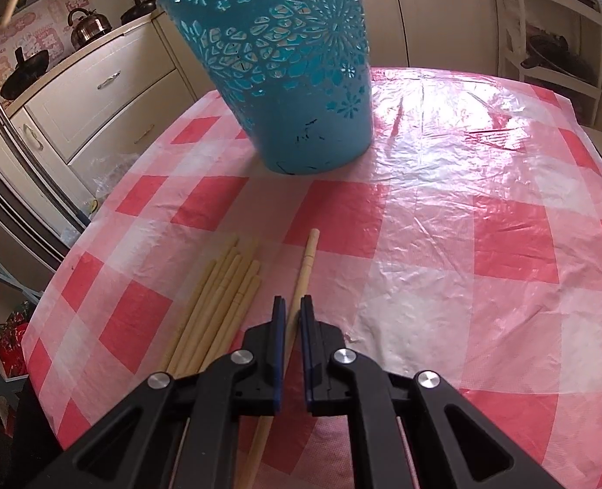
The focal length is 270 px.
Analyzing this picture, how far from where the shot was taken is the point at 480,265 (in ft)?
0.368

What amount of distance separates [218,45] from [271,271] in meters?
0.129

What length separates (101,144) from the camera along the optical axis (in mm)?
822

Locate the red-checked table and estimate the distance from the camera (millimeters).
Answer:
(467, 253), 118 millimeters

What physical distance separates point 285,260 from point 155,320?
0.092m

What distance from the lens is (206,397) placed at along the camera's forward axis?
0.060 metres

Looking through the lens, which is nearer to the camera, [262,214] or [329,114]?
[329,114]

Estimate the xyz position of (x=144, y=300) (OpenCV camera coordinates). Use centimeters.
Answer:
(-10.7, 3.9, 15.8)

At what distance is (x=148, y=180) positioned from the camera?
0.837 ft

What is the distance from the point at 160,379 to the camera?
0.207 ft

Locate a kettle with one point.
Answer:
[88,27]

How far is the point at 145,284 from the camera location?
0.546ft

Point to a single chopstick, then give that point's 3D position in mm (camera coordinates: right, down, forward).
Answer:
[307,257], at (4, 7, 146)

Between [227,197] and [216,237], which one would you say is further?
[227,197]

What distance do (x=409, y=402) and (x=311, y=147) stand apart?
0.152 meters

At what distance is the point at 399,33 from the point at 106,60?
1187mm

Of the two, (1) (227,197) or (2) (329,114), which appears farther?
(1) (227,197)

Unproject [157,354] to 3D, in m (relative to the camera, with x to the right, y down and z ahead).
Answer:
(-0.083, 0.065, 0.131)

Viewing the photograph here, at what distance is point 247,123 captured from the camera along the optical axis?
0.165 metres

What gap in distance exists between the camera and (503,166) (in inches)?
5.55
